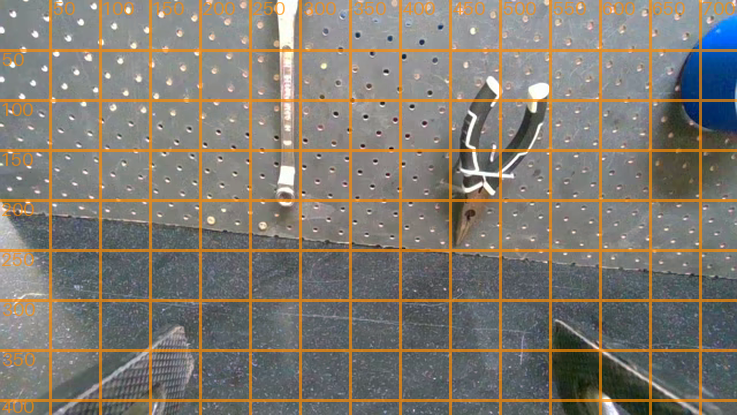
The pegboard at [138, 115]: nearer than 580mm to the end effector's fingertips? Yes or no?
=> yes
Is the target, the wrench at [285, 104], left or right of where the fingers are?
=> left
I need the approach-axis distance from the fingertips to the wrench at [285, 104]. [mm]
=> 238
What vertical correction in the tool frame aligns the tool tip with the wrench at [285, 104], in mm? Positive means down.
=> -14
